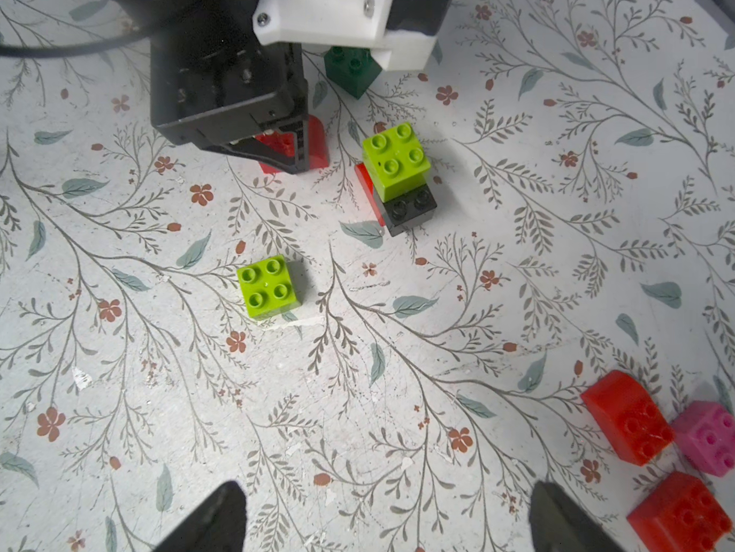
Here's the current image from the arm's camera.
Tell me if the loose lime brick would slide into a 4.6 cm opening without touching the sides.
Yes.

how far apart the loose lime brick at pixel x=268, y=287 and the floral mat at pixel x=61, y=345
I need it in cm. Round it.
14 cm.

